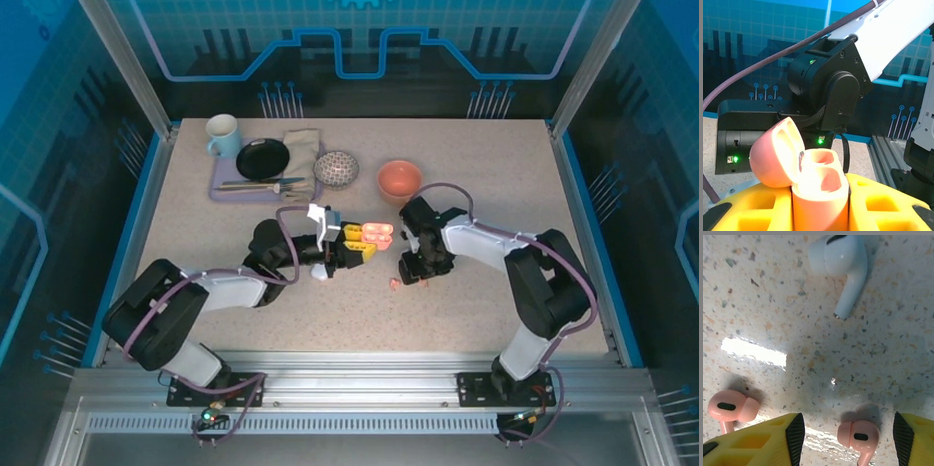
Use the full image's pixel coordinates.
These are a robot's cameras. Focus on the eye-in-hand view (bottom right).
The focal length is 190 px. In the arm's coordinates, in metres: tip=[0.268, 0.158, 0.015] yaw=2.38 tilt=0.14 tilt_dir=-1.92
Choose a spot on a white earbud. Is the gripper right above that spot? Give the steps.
White earbud: pixel (840, 259)
Where the gripper would land: (848, 418)
Offset right in the picture ≈ -0.001 m
Offset up in the picture ≈ 0.072 m
Picture right, in the arm's axes = (cos(yaw), sin(yaw)) = (cos(2.38), sin(2.38)) = (-0.724, 0.690)
Picture up, in the arm's axes = (-sin(yaw), cos(yaw)) = (-0.690, -0.724)
Move = offset right × picture right + offset up × picture up = -0.001 × (-0.724, 0.690) + 0.072 × (-0.690, -0.724) = (-0.049, -0.053) m
New position = tip + move = (0.268, 0.158) + (-0.049, -0.053) = (0.219, 0.105) m
Length of the move = √((-0.049)² + (-0.053)²) = 0.072 m
Lined up (within 0.02 m)? 0.072 ≥ 0.02, so no
